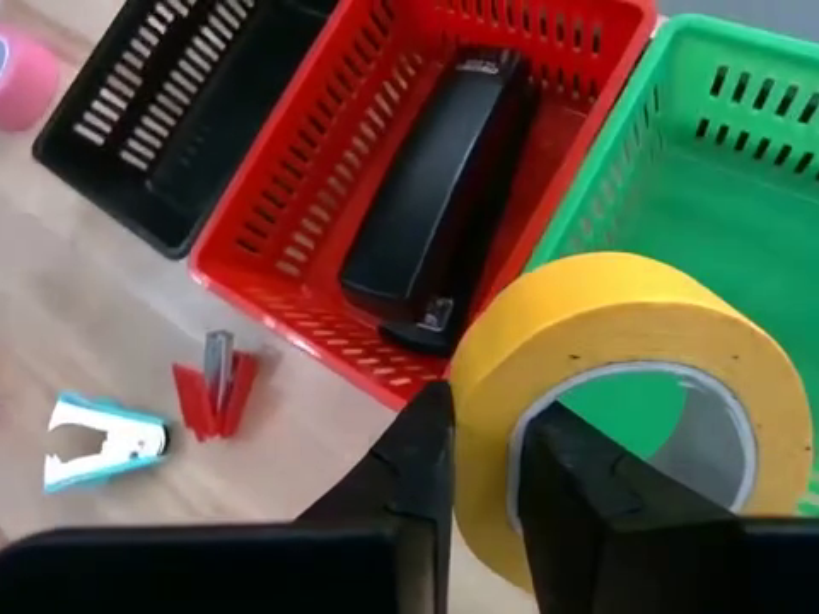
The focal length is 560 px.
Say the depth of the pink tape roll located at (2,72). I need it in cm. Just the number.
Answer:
31.8
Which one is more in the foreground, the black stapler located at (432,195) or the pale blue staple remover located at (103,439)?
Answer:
black stapler
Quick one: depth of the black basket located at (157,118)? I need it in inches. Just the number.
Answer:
11.1
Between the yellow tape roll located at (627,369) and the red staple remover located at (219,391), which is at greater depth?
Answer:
red staple remover
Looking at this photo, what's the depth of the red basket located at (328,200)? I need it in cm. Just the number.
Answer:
24.2
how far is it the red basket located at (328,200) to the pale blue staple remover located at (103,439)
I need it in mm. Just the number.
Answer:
157
